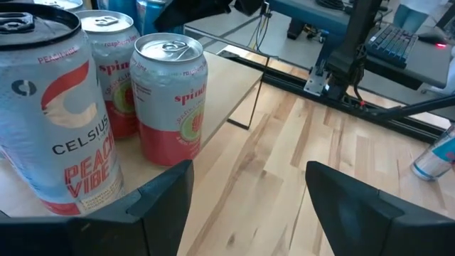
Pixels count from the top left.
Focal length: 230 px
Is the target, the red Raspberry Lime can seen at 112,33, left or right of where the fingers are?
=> left
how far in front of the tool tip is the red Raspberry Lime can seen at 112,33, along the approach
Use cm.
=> 11.1 cm
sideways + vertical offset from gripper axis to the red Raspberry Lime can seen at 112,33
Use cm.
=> 10.8 cm to the left / 6.7 cm up
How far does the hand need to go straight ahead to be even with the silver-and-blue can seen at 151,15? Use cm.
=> 17.0 cm
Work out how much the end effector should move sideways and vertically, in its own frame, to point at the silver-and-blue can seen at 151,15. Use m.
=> 0.093 m to the left / 0.087 m up
